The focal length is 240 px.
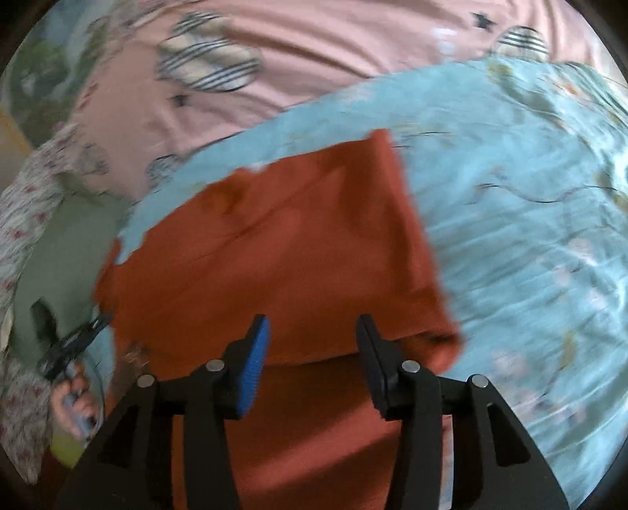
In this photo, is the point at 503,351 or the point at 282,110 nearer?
the point at 503,351

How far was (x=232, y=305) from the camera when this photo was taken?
0.24m

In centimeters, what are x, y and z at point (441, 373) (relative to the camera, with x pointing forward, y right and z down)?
(11.7, 7.7, 6.8)

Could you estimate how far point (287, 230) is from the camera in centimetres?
24.9

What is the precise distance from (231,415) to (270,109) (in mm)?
450

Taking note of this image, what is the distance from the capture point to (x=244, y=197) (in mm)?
284

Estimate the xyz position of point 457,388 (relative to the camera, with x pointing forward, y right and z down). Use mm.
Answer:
(67, 53, 48)

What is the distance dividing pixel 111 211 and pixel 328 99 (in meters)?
0.67

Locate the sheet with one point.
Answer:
(530, 219)

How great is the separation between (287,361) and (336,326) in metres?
0.05

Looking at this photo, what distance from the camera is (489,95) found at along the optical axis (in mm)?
196

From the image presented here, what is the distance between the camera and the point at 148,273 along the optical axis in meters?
0.35

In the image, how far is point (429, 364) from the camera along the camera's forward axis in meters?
0.11

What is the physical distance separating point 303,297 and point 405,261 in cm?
8.7

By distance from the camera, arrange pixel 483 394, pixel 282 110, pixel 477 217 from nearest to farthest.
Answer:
pixel 483 394
pixel 477 217
pixel 282 110

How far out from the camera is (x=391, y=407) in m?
0.06

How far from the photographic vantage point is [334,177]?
241 mm

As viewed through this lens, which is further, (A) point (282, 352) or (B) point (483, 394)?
(A) point (282, 352)
